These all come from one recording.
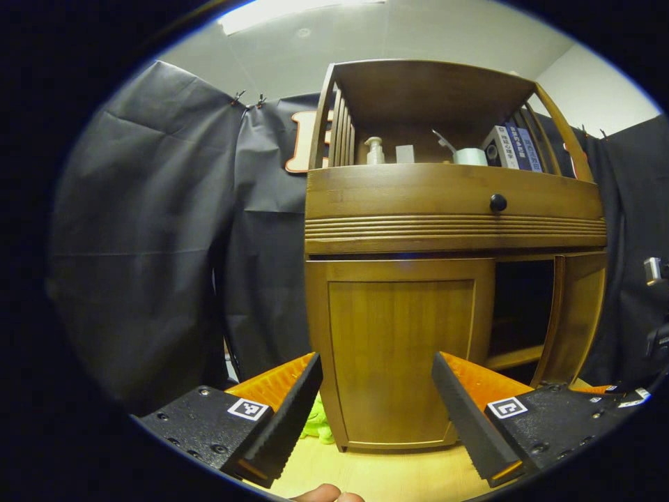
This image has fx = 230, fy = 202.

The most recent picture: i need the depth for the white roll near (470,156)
Roughly 14.6 inches from the viewpoint.
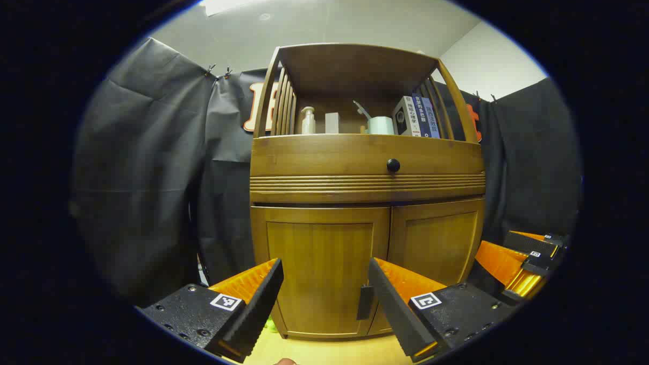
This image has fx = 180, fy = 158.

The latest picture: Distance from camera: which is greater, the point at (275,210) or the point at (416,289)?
The point at (275,210).
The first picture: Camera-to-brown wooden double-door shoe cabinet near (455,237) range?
10.3 inches, roughly.
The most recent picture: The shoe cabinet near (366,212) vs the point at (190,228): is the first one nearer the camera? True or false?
True
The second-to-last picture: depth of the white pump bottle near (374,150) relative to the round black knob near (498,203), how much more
The gap is 11.2 inches.
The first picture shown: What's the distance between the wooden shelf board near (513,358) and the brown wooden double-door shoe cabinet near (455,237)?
Approximately 10.5 inches.
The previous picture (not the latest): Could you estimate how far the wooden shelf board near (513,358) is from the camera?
About 9.6 inches from the camera.
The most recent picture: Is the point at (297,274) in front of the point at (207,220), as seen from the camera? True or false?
True
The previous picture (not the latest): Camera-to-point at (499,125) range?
Roughly 19.3 inches from the viewpoint.
